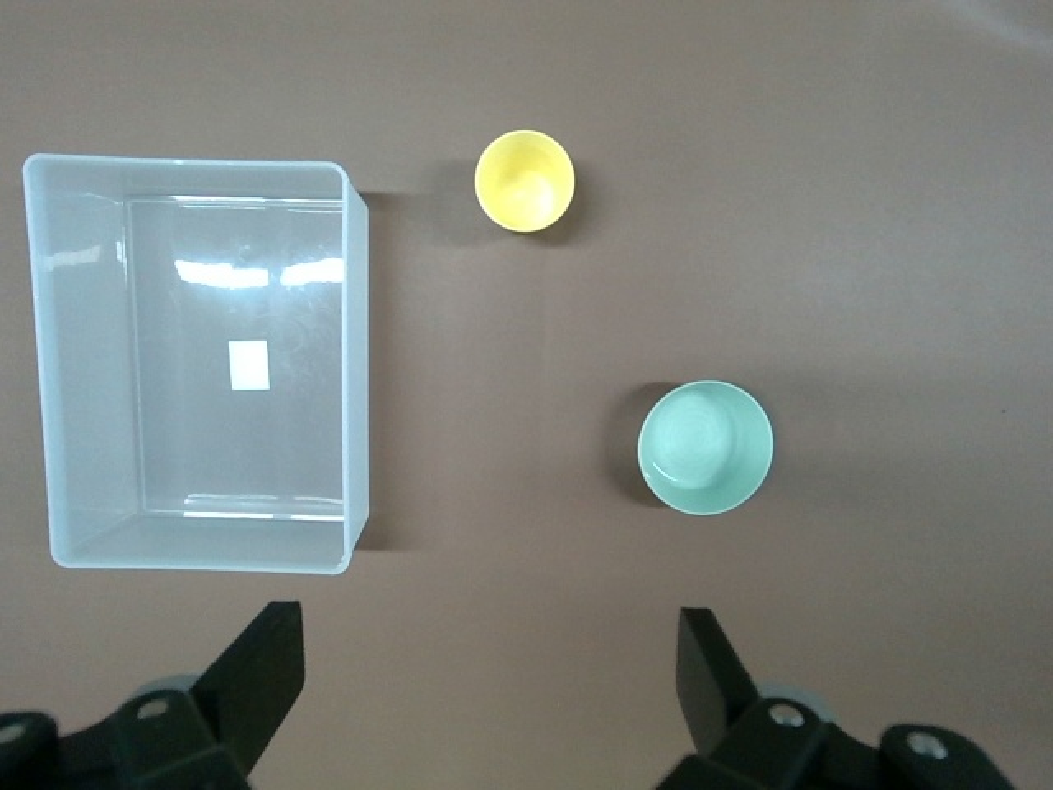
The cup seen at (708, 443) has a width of 118 millimeters.
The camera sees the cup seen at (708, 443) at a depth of 606 millimeters.
